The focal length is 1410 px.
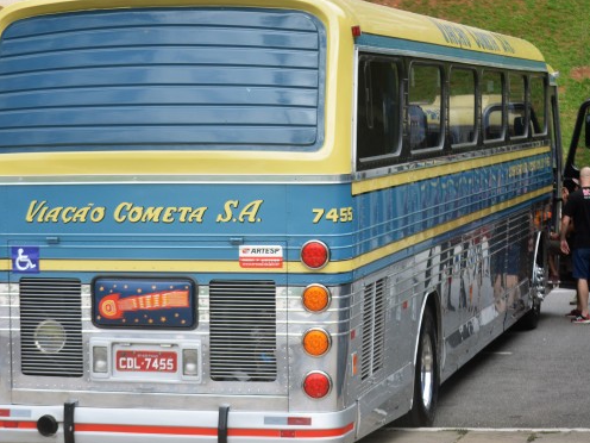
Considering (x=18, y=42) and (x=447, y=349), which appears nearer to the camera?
(x=18, y=42)

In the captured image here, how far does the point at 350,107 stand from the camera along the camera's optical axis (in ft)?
26.2

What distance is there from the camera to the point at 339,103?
791cm

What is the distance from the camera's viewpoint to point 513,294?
14.5 meters

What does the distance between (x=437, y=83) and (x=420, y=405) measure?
2363mm

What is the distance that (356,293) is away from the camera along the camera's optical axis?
8059 millimetres

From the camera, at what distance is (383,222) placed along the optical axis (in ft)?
28.6

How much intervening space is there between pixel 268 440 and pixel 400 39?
2968mm

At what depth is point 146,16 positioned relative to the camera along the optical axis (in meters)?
8.17

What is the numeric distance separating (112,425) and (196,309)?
2.67ft

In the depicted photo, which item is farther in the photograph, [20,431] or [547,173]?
[547,173]

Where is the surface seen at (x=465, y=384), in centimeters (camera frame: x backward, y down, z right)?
(-1253, 144, 151)

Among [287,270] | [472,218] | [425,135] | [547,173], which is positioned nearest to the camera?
[287,270]

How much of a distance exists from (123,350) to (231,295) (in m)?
0.71

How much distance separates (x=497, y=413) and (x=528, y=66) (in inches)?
209

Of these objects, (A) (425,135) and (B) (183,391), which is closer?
(B) (183,391)

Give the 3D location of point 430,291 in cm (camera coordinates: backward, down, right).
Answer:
(-1024, 50, 98)

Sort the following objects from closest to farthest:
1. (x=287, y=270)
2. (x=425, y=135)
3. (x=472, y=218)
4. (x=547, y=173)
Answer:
(x=287, y=270) → (x=425, y=135) → (x=472, y=218) → (x=547, y=173)

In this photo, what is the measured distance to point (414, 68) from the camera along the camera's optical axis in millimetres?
9722

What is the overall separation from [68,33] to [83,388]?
6.82ft

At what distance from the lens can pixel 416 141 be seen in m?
9.74

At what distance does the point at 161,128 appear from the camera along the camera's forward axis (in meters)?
8.04

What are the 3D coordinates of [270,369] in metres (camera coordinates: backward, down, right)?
(-7.86, 0.82, -0.14)
